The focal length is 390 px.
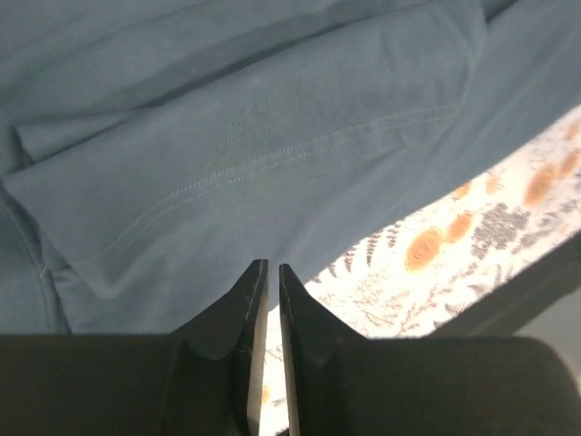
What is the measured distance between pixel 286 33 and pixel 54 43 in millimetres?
94

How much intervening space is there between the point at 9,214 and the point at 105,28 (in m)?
0.080

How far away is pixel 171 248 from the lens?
6.95 inches

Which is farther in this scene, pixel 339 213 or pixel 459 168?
pixel 459 168

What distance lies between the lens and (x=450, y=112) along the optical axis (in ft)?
0.659

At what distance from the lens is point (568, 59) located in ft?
0.969

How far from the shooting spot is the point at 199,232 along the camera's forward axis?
180 millimetres

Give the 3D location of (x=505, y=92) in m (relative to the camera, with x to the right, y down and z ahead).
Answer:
(0.145, -0.085, 0.264)

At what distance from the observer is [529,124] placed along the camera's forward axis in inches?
11.34

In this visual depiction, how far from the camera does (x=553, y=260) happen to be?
1.515 feet

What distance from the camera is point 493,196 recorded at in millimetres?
328

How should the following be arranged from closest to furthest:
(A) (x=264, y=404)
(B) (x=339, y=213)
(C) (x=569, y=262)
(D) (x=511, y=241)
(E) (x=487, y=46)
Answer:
(B) (x=339, y=213), (E) (x=487, y=46), (A) (x=264, y=404), (D) (x=511, y=241), (C) (x=569, y=262)

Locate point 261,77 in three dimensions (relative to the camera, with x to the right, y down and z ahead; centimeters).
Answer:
(-1.2, -5.6, 15.3)

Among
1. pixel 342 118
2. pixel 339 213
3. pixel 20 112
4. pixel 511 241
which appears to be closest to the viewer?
pixel 20 112

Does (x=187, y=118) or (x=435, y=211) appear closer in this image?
(x=187, y=118)

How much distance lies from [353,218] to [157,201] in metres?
0.112

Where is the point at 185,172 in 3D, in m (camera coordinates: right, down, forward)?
(-0.043, -0.019, 0.157)

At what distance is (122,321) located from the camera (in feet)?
0.600

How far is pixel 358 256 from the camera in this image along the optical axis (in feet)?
0.892

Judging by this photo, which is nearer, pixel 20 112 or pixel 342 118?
pixel 20 112

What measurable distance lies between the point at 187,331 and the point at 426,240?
0.260 metres

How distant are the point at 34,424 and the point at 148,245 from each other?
14.5 cm

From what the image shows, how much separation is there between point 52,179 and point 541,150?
36.3cm
